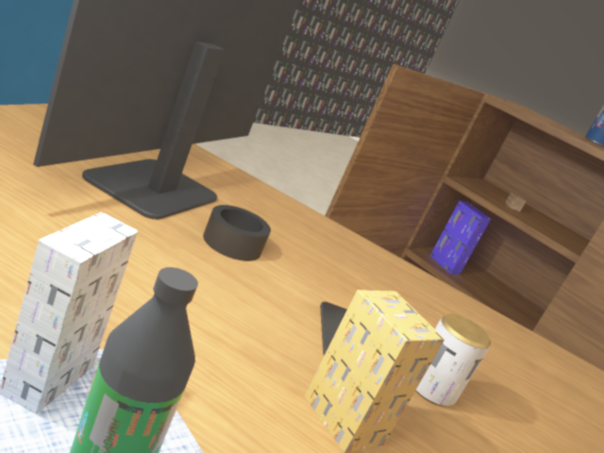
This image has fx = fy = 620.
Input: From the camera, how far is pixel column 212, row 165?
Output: Estimated at 136.6 cm.
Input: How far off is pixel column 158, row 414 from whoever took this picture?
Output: 46.4 cm from the camera.
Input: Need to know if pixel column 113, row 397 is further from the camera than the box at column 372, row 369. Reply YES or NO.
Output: NO.
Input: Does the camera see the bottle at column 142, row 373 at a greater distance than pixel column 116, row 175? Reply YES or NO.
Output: NO.
